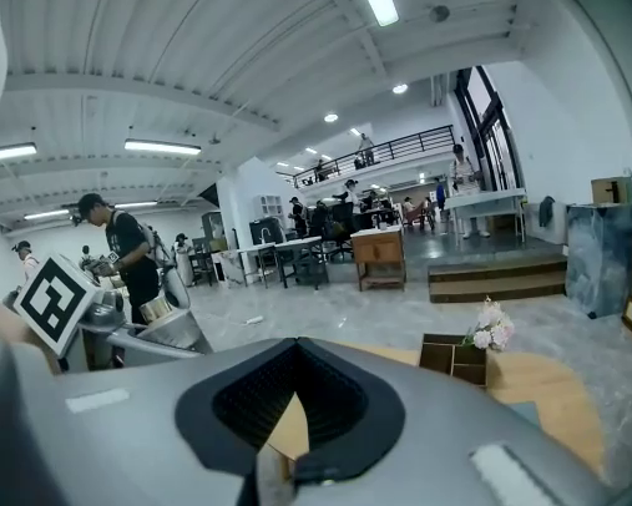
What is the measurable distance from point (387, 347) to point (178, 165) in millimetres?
4273

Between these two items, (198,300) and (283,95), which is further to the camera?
(198,300)

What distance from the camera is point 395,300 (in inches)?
75.61

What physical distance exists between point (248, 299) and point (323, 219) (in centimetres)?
194.1

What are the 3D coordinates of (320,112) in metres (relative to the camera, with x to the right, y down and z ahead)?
(0.109, -1.980, 2.295)

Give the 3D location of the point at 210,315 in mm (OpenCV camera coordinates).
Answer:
(-1435, 880, 2279)

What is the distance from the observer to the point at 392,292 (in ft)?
7.001

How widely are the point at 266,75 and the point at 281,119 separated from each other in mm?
991

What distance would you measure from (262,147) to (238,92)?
4.256 ft

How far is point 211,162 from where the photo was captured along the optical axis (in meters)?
3.393

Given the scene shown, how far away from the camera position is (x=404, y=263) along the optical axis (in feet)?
7.349

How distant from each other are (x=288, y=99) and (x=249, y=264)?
10.012 ft

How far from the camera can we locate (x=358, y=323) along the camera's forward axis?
64.93 inches

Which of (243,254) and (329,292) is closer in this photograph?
(329,292)

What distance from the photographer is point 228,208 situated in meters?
3.970

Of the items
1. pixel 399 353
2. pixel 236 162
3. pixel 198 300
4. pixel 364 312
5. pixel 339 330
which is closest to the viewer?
pixel 399 353

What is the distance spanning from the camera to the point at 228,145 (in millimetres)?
2899

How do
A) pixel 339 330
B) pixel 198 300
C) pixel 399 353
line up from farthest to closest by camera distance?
1. pixel 198 300
2. pixel 339 330
3. pixel 399 353

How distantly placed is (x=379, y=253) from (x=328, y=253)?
1203 millimetres

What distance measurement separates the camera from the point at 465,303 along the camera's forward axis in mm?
1495

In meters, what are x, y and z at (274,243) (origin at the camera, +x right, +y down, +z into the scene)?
(-0.786, -0.179, 3.538)

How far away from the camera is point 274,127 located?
2.602 m

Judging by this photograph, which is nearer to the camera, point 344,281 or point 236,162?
point 344,281
